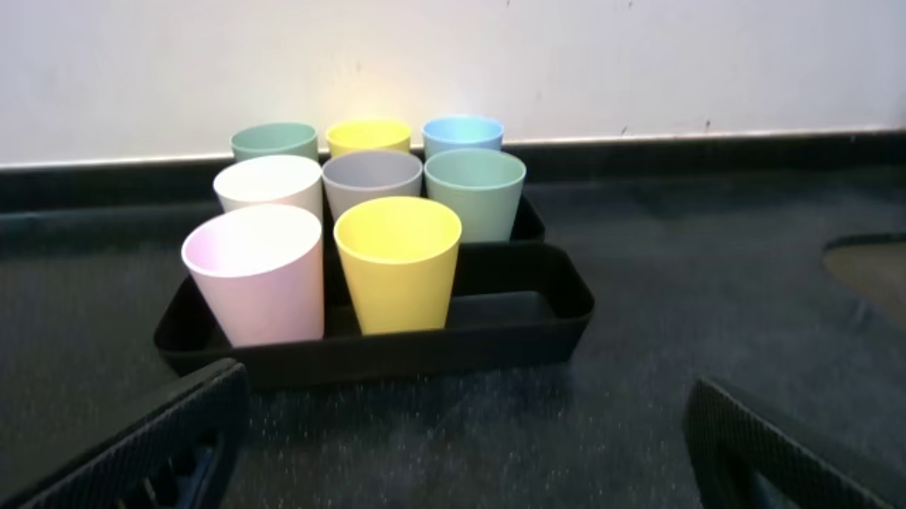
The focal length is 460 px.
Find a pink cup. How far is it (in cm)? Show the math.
Position in the image: (252, 249)
Edge pixels: (247, 206), (262, 344)
Apparent size = √((262 − 247)² + (344 − 206)²) = 139 px
Real size ≈ 8.7 cm
Distance = focal length × real size ÷ apparent size = 460 × 8.7 ÷ 139 = 28.8 cm
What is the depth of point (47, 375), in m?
0.288
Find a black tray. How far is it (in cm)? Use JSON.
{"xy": [524, 301], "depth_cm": 34.8}
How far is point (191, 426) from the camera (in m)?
0.077
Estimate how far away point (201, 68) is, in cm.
41.9
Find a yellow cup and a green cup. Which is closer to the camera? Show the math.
Yellow cup: pixel (398, 232), depth ≈ 30.6 cm
Green cup: pixel (473, 176), depth ≈ 37.5 cm
Comparison: 30.6 < 37.5
Answer: yellow cup
